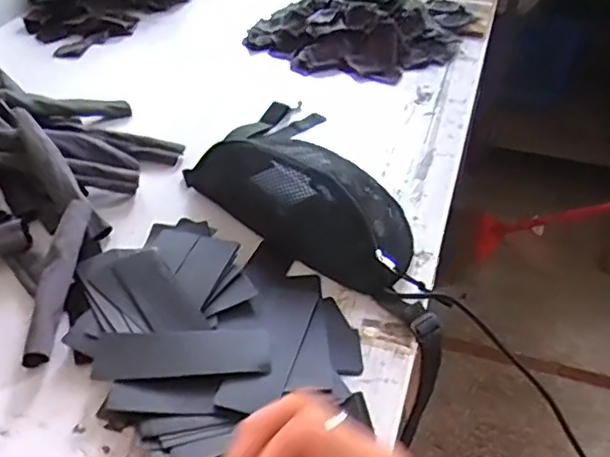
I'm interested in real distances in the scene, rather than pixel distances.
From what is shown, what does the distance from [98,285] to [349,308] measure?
9.70 inches

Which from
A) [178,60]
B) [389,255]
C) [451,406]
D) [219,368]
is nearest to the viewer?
[219,368]

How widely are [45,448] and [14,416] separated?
4.6 centimetres

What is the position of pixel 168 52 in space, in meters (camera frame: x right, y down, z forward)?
(-0.246, -0.318, 1.073)

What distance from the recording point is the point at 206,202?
2.304ft

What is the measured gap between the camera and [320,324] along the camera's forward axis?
0.564 meters

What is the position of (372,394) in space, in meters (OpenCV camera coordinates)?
(0.057, 0.141, 0.506)

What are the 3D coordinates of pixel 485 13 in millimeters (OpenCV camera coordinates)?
(326, -389, 1080)

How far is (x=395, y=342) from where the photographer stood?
0.558 metres

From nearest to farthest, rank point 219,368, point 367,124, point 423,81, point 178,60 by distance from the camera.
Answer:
point 219,368 → point 367,124 → point 423,81 → point 178,60

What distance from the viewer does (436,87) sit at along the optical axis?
923 millimetres

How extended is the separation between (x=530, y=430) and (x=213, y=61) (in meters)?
0.999

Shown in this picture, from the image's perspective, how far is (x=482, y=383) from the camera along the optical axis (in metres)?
1.401

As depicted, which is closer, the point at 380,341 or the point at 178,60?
the point at 380,341

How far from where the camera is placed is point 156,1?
1.172 meters

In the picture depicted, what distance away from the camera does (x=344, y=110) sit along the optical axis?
86.7 centimetres

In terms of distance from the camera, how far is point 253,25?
110.0 cm

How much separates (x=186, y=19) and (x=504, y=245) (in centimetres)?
104.3

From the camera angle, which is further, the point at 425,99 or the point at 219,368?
the point at 425,99

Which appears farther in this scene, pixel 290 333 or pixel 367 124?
pixel 367 124

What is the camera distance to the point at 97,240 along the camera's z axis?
65.4cm

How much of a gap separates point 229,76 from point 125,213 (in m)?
0.412

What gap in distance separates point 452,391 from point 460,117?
0.772 meters
